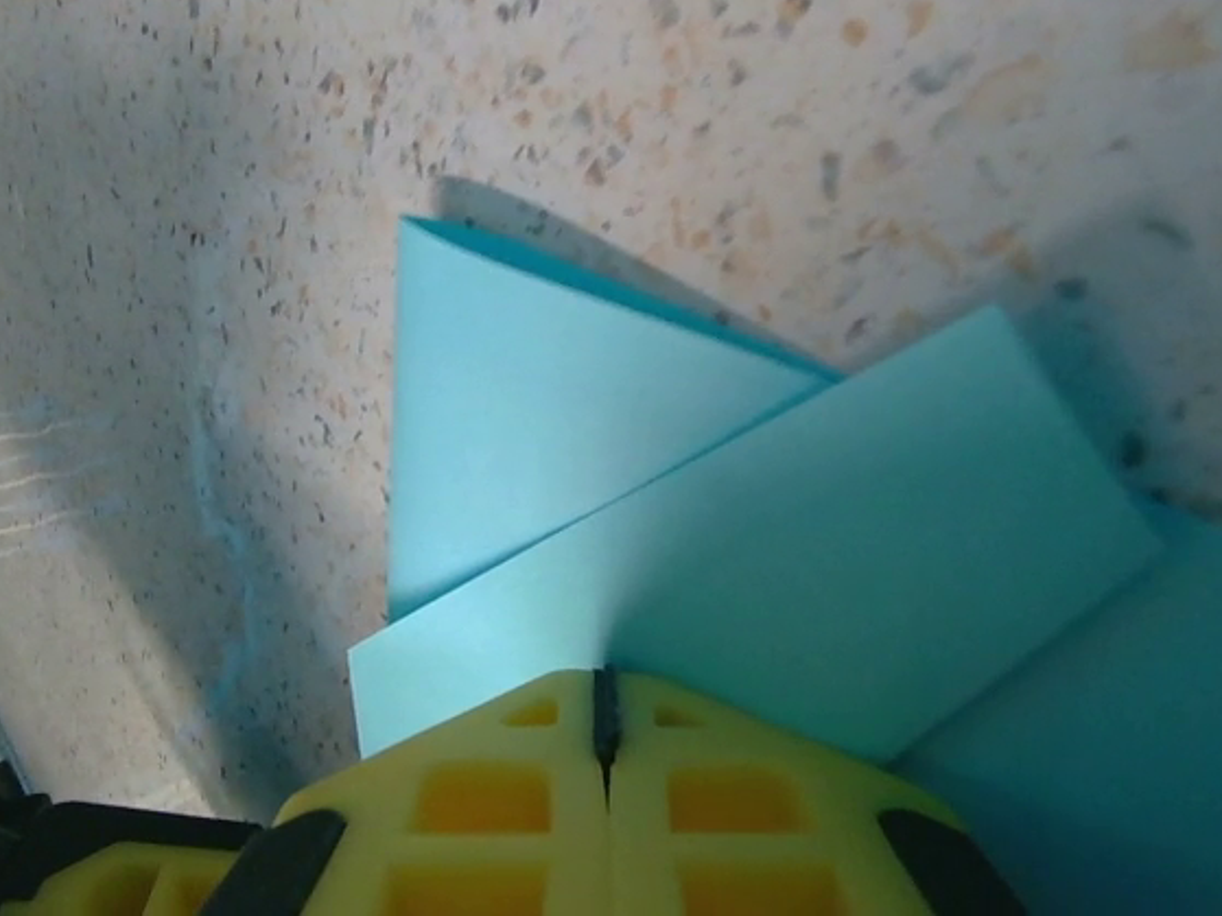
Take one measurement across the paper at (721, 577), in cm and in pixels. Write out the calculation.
Real size ≈ 2.6 cm
Opposite edges: (667, 476), (806, 734)
Size in the image = √((806 - 667)² + (734 - 476)²) = 293 px
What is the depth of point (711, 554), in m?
0.08
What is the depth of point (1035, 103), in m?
0.06
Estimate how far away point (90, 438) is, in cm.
22.6
